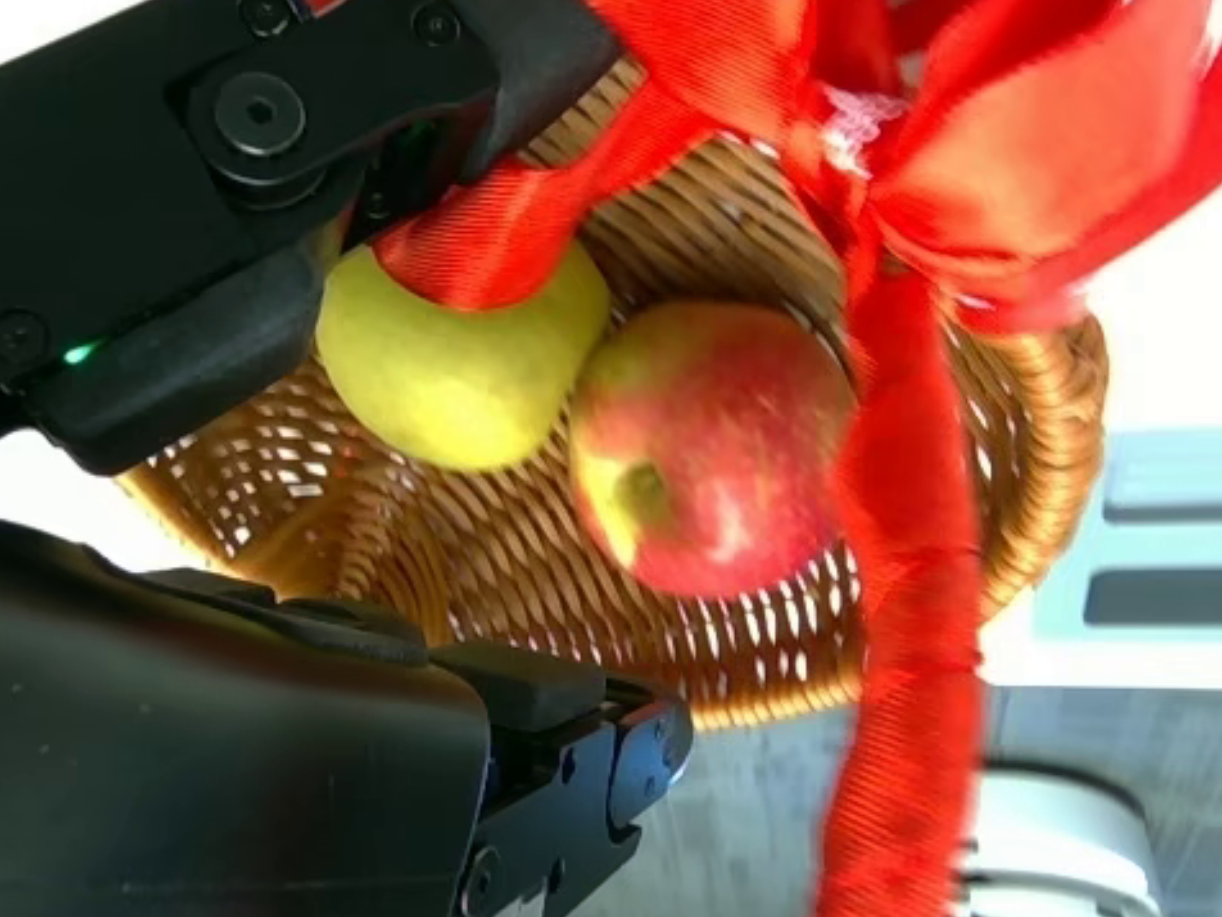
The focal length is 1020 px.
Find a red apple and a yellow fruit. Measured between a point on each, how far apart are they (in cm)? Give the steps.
Red apple: at (704, 445), depth: about 19.6 cm
Yellow fruit: at (450, 350), depth: about 20.2 cm
Gap in the image plane: about 5.3 cm
Depth gap = 20.2 - 19.6 = 0.6 cm
Total distance = sqrt(gap in the image plane^2 + depth gap^2) = sqrt(5.3^2 + 0.6^2) = 5.3 cm
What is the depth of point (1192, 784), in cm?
132.0
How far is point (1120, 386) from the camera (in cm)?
25.7
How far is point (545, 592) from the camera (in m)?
0.256
